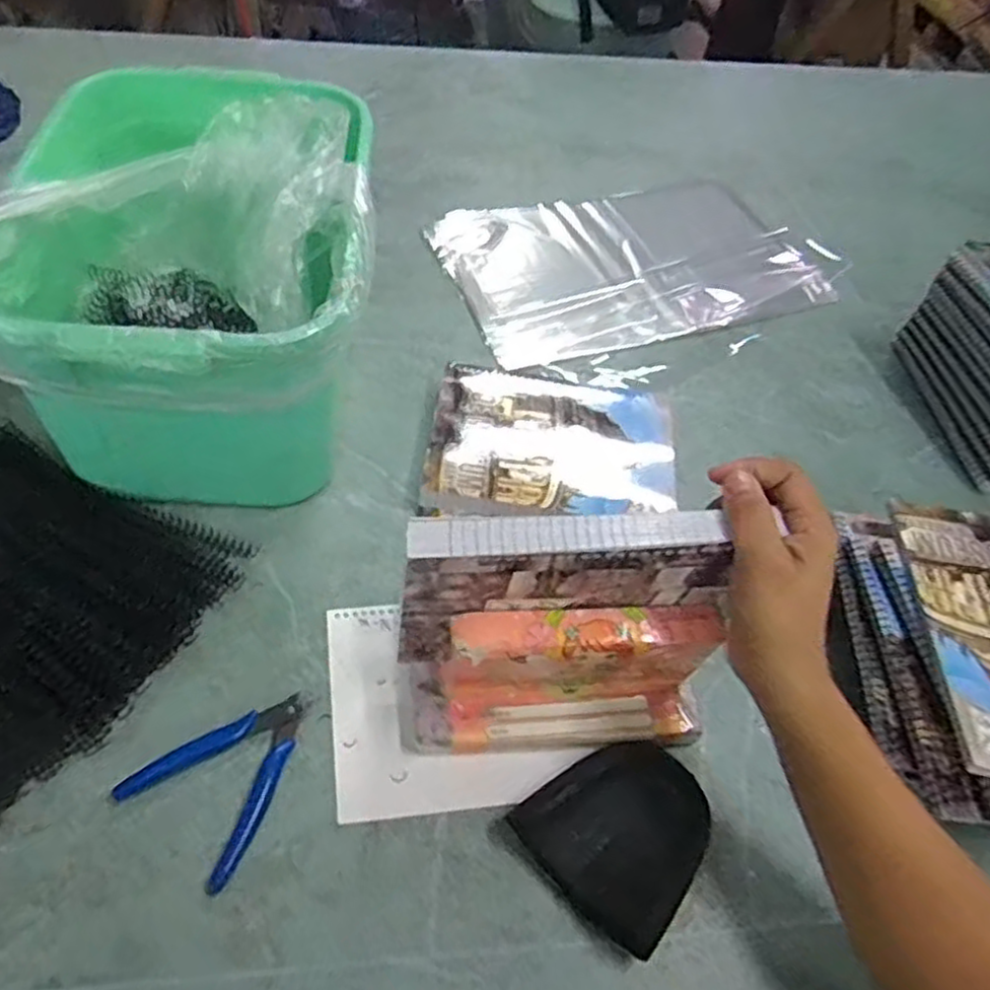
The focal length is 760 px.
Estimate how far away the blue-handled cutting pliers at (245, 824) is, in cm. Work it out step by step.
Edges: (297, 693), (207, 894)
Actual span parallel to the image plane ≈ 13.6 cm
Apparent span = √((297 - 207)² + (894 - 693)²) = 220 px
Distance = focal length × actual span / apparent span = 760 × 13.6 / 220 = 47.0 cm
